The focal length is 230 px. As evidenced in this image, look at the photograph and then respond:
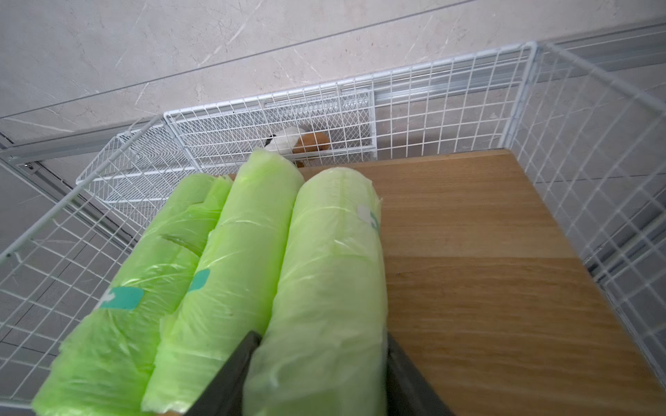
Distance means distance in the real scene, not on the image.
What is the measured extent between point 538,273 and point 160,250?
0.678 ft

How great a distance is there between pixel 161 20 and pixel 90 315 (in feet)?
1.104

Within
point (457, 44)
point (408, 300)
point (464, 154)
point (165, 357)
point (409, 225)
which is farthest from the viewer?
point (457, 44)

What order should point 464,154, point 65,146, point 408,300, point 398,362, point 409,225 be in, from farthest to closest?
1. point 65,146
2. point 464,154
3. point 409,225
4. point 408,300
5. point 398,362

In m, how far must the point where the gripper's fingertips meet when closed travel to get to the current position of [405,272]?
0.069

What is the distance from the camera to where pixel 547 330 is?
10.8 centimetres

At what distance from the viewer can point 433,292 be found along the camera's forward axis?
129 mm

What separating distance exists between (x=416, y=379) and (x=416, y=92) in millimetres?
303

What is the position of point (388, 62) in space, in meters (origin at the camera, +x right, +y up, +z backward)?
(0.085, 0.170, -0.290)

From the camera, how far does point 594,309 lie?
10.9cm

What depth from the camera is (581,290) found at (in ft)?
0.376

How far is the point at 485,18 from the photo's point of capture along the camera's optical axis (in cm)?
24.8

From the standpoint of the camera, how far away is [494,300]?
0.394ft

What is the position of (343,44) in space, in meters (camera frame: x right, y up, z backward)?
(0.028, 0.186, -0.283)

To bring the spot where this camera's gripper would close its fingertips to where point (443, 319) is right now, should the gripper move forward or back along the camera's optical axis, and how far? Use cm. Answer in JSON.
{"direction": "forward", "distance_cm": 2.4}

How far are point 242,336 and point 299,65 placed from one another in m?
0.310

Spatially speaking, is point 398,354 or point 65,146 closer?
point 398,354

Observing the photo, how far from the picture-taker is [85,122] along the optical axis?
425 millimetres

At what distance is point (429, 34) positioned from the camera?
0.865ft

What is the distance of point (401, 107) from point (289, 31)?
0.552 feet

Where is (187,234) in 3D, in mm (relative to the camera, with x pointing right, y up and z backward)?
(-80, -15, -140)

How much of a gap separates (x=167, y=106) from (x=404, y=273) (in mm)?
427

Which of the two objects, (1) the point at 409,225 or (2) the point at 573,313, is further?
(1) the point at 409,225

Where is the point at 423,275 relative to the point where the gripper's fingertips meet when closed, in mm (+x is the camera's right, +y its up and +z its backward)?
(59, 14, -41)

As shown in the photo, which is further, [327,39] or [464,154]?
[327,39]

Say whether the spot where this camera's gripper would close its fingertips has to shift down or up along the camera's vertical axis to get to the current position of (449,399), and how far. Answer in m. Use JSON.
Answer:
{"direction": "down", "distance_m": 0.026}

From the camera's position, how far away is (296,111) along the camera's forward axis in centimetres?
31.9
